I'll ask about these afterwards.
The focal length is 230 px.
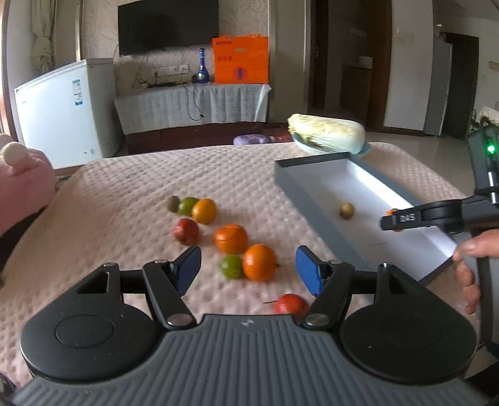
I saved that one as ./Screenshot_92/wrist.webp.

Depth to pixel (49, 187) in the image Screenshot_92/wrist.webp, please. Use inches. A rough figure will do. 13 inches.
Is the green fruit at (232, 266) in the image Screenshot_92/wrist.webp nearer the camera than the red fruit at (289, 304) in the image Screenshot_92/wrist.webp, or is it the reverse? The red fruit.
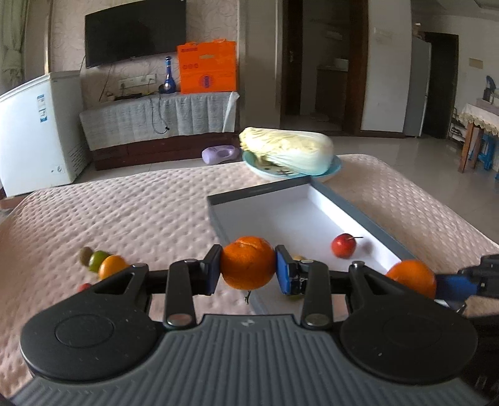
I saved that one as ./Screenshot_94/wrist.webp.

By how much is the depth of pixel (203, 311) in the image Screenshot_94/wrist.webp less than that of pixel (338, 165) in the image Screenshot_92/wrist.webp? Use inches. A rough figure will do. 10 inches.
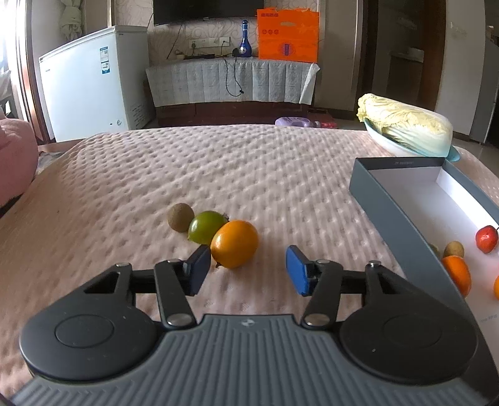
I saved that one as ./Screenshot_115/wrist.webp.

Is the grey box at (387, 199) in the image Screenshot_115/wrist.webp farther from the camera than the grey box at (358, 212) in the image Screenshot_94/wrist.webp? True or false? False.
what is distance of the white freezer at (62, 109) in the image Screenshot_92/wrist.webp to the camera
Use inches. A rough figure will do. 49 inches.
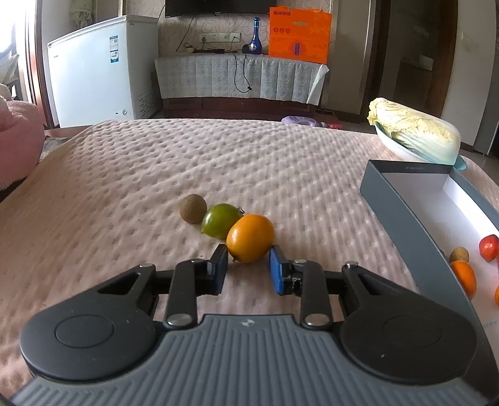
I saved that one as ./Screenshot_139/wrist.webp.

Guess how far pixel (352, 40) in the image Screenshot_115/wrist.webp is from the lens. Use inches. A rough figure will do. 60 inches.
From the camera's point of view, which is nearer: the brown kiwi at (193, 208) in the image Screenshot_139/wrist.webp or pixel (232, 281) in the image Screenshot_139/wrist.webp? Pixel (232, 281) in the image Screenshot_139/wrist.webp.
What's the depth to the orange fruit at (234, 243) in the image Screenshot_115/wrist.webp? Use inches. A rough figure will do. 6 inches.
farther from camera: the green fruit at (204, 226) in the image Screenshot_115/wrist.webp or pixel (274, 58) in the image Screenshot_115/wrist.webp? Pixel (274, 58) in the image Screenshot_115/wrist.webp.
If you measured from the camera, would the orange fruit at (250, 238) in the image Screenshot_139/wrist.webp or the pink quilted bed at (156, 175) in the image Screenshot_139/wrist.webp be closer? The orange fruit.
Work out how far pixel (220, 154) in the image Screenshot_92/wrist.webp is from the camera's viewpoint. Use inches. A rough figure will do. 21 inches.
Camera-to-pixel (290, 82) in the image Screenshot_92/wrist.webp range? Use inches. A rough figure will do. 79 inches.
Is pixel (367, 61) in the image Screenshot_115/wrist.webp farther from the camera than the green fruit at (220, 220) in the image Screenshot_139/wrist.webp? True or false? True.
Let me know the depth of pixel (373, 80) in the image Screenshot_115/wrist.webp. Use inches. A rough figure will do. 106 inches.
